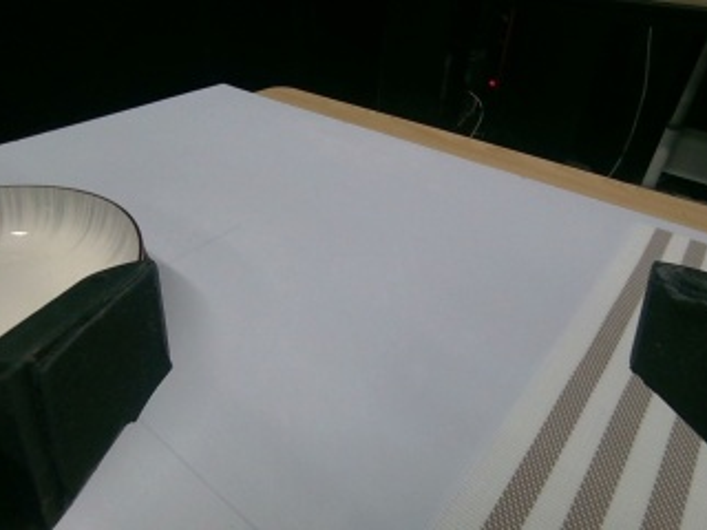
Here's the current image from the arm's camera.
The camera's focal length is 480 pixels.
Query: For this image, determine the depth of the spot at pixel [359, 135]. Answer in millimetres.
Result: ~482 millimetres
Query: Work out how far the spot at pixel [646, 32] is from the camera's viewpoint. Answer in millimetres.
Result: ~1366 millimetres
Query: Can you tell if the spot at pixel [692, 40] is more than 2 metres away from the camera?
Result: No
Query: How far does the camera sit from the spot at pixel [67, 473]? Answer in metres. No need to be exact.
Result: ~0.06 metres
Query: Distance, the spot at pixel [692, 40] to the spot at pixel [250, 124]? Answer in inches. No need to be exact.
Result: ~55 inches
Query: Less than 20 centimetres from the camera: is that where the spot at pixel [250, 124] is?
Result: No
